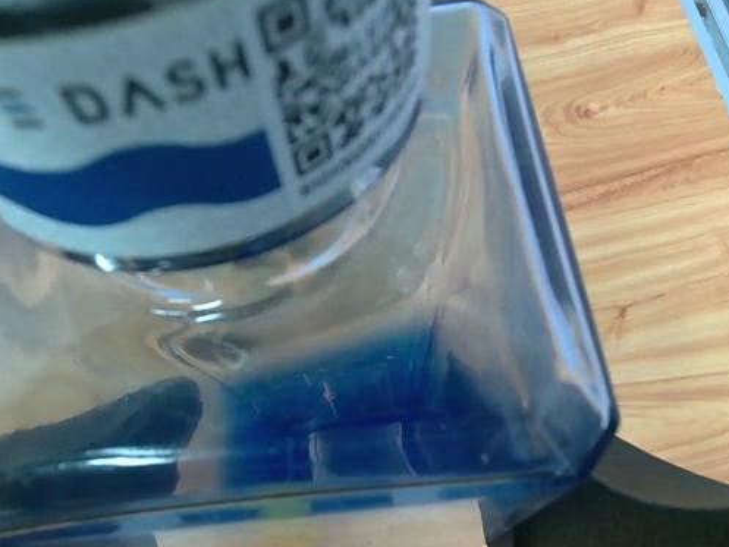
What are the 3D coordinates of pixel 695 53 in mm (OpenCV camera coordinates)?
(203, -134, 388)

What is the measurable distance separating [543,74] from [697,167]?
105 mm

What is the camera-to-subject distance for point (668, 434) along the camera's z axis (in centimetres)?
32.1

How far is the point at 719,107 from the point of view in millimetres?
376

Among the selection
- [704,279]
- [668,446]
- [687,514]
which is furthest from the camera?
[704,279]

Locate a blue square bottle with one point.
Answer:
(255, 377)

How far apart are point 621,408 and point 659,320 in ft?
0.175

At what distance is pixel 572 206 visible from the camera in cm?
35.9

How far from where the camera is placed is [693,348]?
33.4cm

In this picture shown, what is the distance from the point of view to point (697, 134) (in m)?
0.371

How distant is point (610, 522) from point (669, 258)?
0.322m

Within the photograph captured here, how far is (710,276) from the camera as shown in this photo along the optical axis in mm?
345

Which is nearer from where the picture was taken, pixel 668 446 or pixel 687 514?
pixel 687 514

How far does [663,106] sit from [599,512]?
36.9cm

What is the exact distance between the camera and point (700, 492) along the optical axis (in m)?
0.071

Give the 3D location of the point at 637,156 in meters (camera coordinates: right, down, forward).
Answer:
(0.158, -0.068, 0.368)

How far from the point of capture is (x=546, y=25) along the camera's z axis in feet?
1.299
